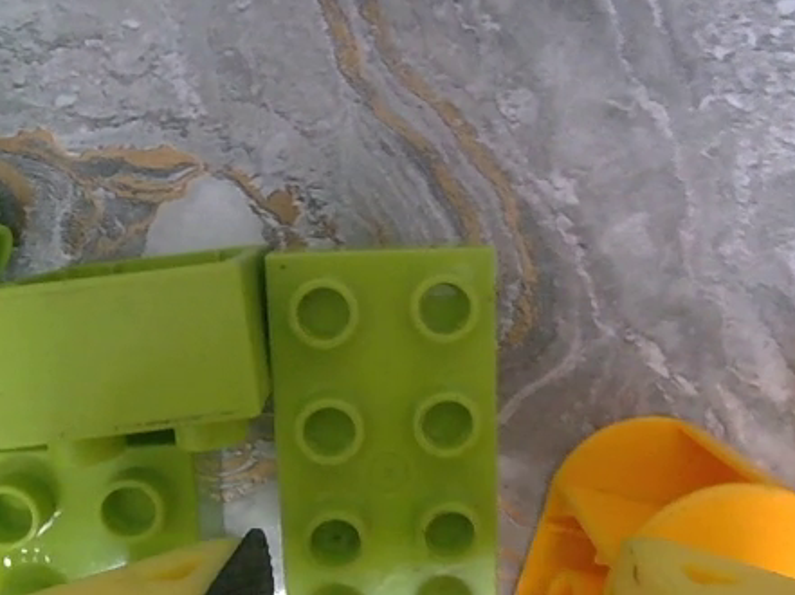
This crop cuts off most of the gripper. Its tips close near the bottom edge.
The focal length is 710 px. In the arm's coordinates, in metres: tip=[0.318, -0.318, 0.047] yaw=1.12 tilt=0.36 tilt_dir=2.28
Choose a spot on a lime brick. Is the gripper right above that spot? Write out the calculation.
Lime brick: at (384, 455)
Where the gripper would land: (427, 544)
Error right in the image ≈ -0.007 m
Error up in the image ≈ 0.014 m
Image right, in the arm's axes = (cos(yaw), sin(yaw)) = (cos(1.12), sin(1.12)) = (0.436, 0.900)
Image up, in the arm's axes = (-sin(yaw), cos(yaw)) = (-0.900, 0.436)
Move = error right × image right + error up × image up = -0.007 × (0.436, 0.900) + 0.014 × (-0.900, 0.436) = (-0.016, 0.000) m
Goal = tip + move = (0.318, -0.318) + (-0.016, 0.000) = (0.302, -0.318) m
Distance to move = √((-0.016)² + 0.000²) = 0.016 m
Lined up (within 0.02 m)? 0.016 < 0.02, so yes
